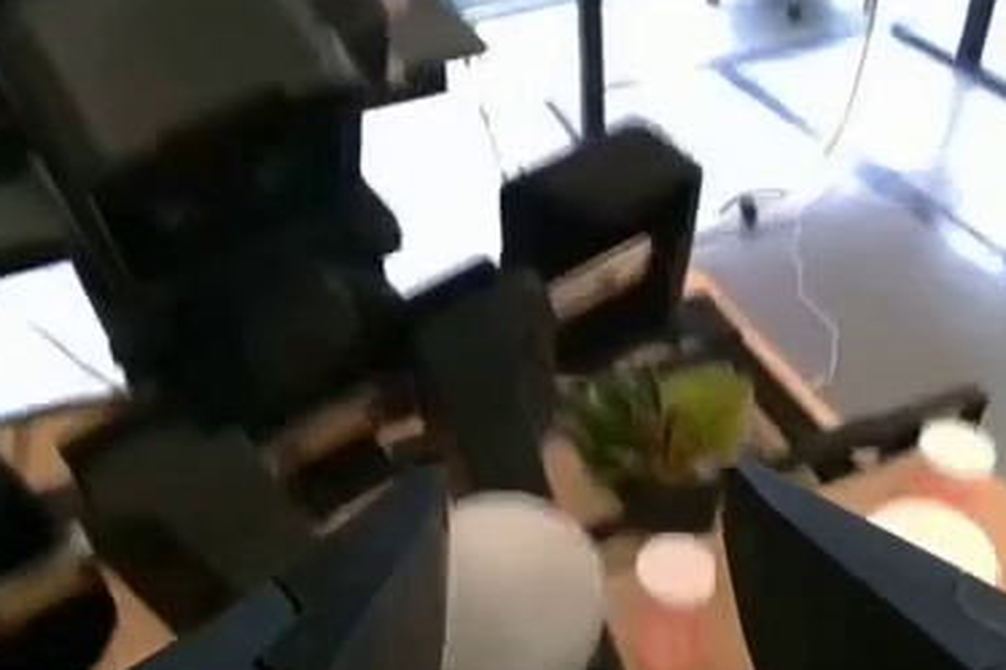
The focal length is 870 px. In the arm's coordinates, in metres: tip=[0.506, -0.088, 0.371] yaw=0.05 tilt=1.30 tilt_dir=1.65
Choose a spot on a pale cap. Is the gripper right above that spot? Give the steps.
Pale cap: at (520, 579)
Going straight down, the gripper lands at: (603, 566)
Offset right in the image ≈ -0.011 m
Offset up in the image ≈ -0.002 m
Image right, in the arm's axes = (cos(yaw), sin(yaw)) = (cos(0.05), sin(0.05)) = (0.999, 0.050)
Image up, in the arm's axes = (-sin(yaw), cos(yaw)) = (-0.050, 0.999)
Move = offset right × image right + offset up × image up = -0.011 × (0.999, 0.050) + (-0.002) × (-0.050, 0.999) = (-0.011, -0.003) m
Target = tip + move = (0.506, -0.088) + (-0.011, -0.003) = (0.495, -0.091) m
Distance to move = √((-0.011)² + (-0.003)²) = 0.011 m
Lined up (within 0.02 m)? 0.011 < 0.02, so yes
